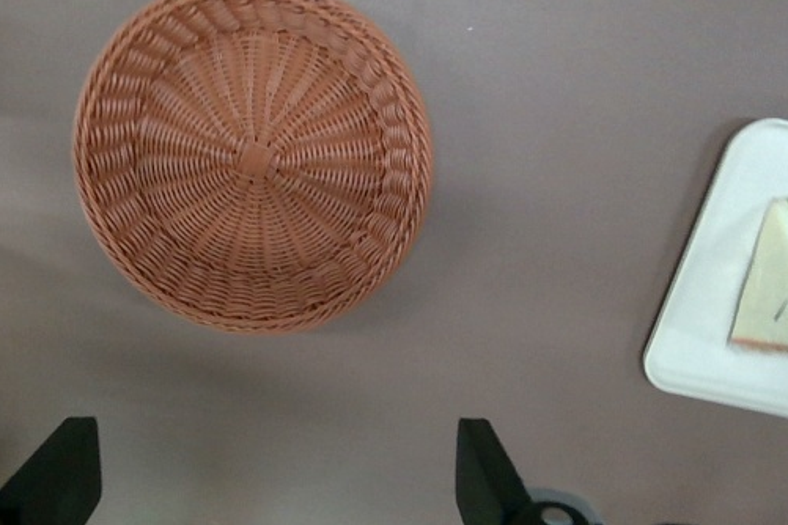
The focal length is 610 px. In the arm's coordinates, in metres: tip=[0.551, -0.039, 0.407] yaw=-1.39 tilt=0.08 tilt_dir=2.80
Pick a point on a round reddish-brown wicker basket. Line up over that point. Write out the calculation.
Round reddish-brown wicker basket: pixel (252, 150)
Going straight down, the gripper lands at: (329, 190)
Error right in the image: about -0.067 m
Error up in the image: about 0.036 m
Image right, in the arm's axes = (cos(yaw), sin(yaw)) = (cos(-1.39), sin(-1.39)) = (0.180, -0.984)
Image up, in the arm's axes = (-sin(yaw), cos(yaw)) = (0.984, 0.180)
Move = error right * image right + error up * image up = -0.067 * (0.180, -0.984) + 0.036 * (0.984, 0.180) = (0.023, 0.072) m
Goal = tip + move = (0.551, -0.039) + (0.023, 0.072) = (0.574, 0.033) m
Distance to move = sqrt(0.023^2 + 0.072^2) = 0.076 m
Lined up before moving (within 0.02 m)? 0.076 >= 0.02, so no
